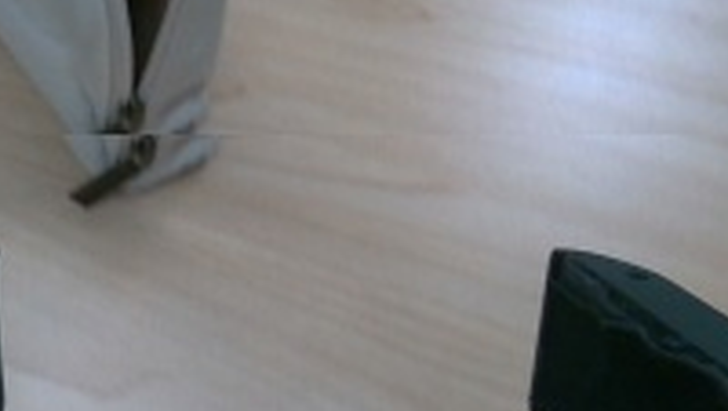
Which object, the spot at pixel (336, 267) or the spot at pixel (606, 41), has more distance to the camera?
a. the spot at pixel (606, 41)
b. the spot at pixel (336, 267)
a.

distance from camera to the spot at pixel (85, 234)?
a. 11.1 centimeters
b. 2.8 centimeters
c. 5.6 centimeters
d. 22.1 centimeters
d.

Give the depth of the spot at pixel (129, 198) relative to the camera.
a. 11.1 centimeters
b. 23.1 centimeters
b.

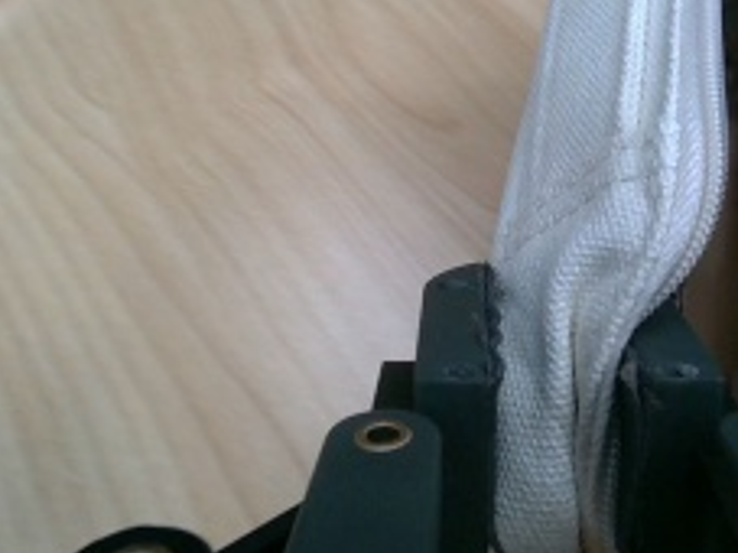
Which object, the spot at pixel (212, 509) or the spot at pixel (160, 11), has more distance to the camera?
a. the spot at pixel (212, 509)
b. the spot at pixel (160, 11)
b.

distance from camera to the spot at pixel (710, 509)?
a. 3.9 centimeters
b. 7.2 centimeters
b.

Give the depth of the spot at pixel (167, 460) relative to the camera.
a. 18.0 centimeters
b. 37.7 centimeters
a.

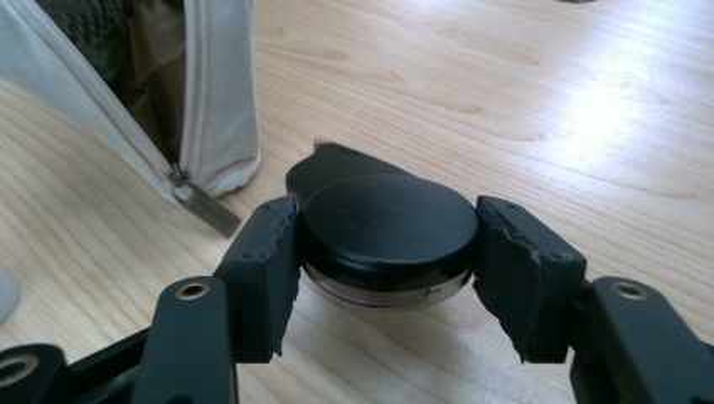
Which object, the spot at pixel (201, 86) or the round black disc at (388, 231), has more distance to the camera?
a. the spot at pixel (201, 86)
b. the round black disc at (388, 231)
a.

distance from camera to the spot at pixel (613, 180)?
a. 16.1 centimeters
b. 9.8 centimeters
a.

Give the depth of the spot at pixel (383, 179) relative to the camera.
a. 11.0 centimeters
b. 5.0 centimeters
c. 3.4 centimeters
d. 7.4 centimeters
a.

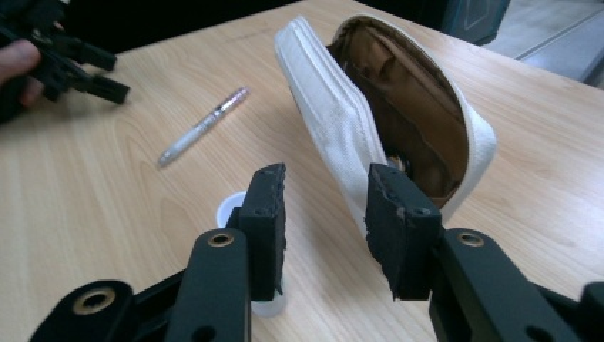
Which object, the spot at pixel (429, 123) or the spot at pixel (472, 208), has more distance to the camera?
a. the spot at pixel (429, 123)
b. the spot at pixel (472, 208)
b.

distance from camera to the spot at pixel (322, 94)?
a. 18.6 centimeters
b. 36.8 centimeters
a.

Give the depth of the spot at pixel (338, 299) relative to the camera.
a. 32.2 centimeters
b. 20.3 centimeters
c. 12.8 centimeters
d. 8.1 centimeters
b.

